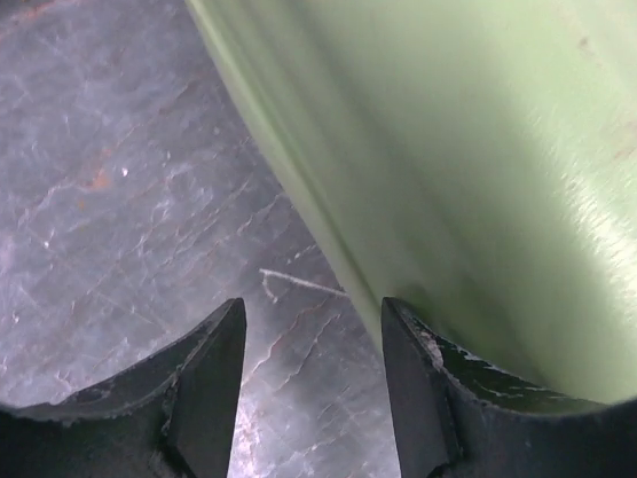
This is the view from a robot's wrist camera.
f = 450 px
The Euclidean distance from the surface at [191, 158] to the surface at [201, 125] measures three centimetres.
The straight-line distance between the surface at [165, 443] and the surface at [478, 409] is five centimetres.
A string stretched from the surface at [234, 313] to the surface at [26, 23] would measure thirty-five centimetres.
Out of the surface at [26, 23] and the surface at [234, 313], the one further from the camera is the surface at [26, 23].
